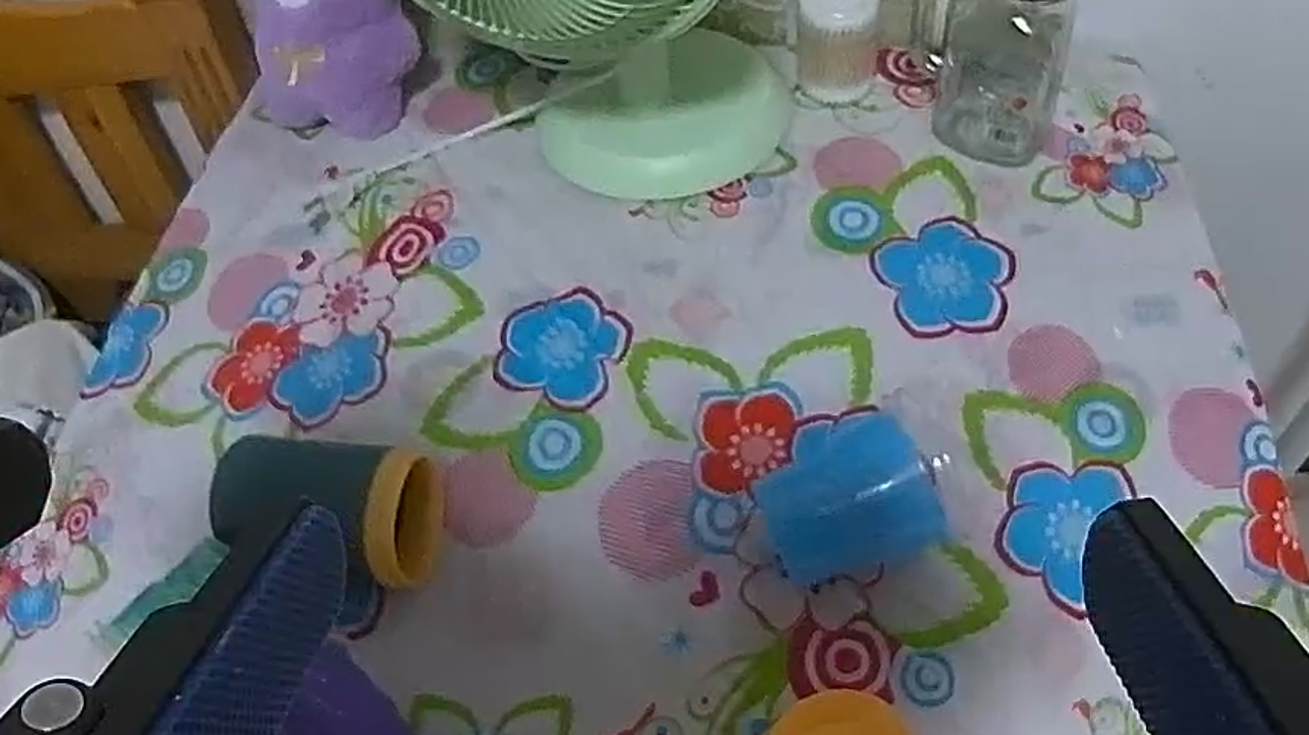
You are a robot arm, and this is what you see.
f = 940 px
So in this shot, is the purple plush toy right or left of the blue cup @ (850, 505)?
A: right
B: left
B: left
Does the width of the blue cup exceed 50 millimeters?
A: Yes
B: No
A: Yes
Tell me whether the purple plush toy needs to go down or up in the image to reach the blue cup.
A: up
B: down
B: down
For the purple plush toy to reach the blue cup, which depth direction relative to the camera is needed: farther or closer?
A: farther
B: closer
B: closer
